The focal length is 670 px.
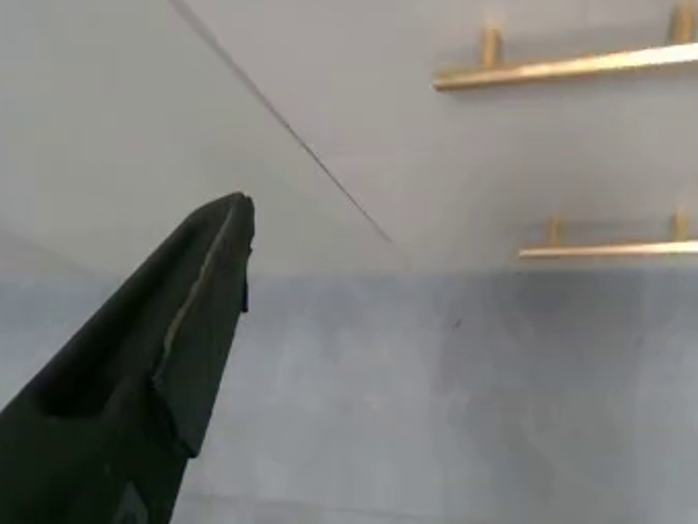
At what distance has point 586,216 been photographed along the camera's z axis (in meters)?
0.527

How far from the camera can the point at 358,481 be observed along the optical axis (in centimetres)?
75.2

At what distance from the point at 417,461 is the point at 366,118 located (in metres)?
0.431

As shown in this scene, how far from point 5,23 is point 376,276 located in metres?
0.501

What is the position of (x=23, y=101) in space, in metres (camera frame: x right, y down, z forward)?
(-0.215, -0.109, 0.488)

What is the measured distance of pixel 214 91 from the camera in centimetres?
43.7

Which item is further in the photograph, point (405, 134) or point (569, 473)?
point (569, 473)

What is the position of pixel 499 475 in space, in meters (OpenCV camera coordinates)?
(0.159, 0.223, 0.692)

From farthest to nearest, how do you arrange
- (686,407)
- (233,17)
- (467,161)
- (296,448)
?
(296,448) → (686,407) → (467,161) → (233,17)

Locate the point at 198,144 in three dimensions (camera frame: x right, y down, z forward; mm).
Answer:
(-106, -86, 509)

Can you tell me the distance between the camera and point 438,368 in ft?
2.468

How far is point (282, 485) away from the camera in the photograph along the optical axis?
31.09 inches

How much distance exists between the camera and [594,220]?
52.9cm

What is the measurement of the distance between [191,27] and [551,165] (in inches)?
9.81

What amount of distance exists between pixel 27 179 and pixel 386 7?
404mm

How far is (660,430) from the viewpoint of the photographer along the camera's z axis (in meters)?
0.643

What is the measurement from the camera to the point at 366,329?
2.651 ft

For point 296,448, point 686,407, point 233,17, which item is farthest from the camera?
point 296,448

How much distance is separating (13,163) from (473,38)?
411 mm

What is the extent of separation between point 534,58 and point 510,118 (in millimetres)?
61

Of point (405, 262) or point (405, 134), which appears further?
point (405, 262)

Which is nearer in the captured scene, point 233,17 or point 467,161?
point 233,17

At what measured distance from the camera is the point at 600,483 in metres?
0.656
